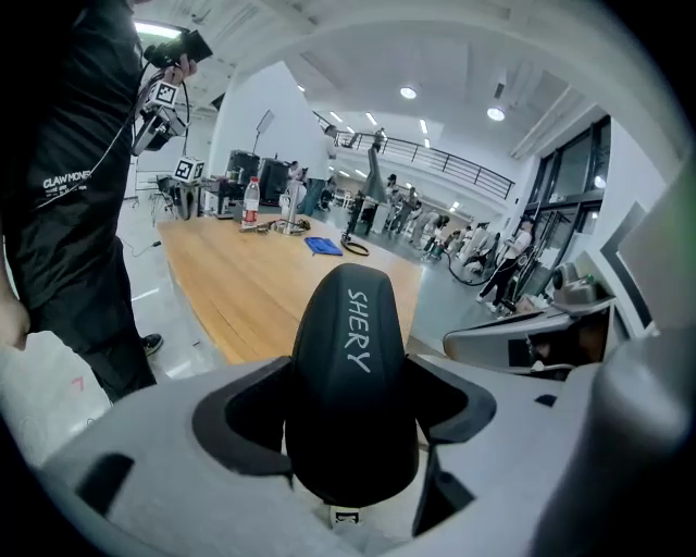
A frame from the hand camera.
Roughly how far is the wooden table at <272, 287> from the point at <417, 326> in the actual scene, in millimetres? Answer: 1480 millimetres
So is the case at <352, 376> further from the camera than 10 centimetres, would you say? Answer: No
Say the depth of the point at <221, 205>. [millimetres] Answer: 1395 millimetres
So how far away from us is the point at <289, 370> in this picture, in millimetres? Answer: 91 millimetres
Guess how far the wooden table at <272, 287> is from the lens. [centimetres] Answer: 38.3 centimetres
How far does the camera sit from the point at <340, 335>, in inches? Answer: 3.7 inches
